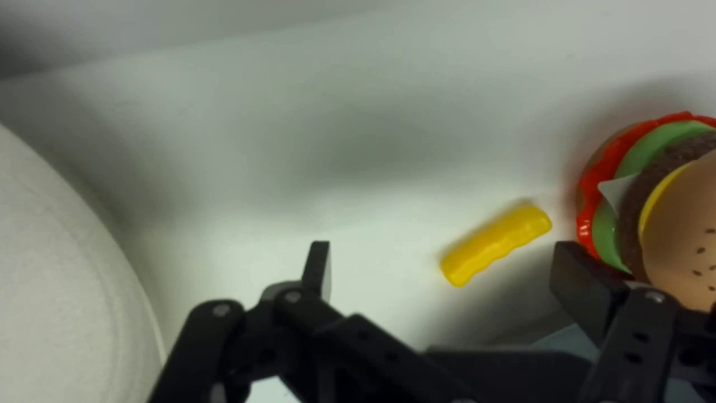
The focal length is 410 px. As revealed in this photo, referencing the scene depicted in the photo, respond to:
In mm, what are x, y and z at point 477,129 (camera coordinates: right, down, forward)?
(51, -32, 177)

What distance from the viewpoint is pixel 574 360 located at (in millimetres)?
93

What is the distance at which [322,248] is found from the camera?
0.147m

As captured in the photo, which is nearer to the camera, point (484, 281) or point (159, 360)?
point (159, 360)

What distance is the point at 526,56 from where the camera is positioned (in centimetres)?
16.9

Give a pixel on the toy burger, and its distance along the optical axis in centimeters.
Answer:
(679, 229), 14.0 centimeters

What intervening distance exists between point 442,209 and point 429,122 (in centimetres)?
4.0

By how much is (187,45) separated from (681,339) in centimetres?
18.5

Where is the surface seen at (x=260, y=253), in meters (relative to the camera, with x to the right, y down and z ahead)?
(-0.045, 0.023, 0.187)

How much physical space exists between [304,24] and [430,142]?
7.0 centimetres

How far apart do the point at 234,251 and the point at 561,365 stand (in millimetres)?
139

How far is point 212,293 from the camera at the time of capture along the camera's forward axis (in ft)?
0.628

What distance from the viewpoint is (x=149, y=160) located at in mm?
168

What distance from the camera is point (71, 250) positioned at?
169mm

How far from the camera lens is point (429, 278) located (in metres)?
0.200

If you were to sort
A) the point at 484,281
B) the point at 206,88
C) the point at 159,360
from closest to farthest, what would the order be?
the point at 206,88 < the point at 159,360 < the point at 484,281

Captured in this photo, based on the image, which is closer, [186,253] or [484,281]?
[186,253]

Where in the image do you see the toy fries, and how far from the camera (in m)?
(495, 245), 0.189 m

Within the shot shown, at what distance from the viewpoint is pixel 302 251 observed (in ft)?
0.619
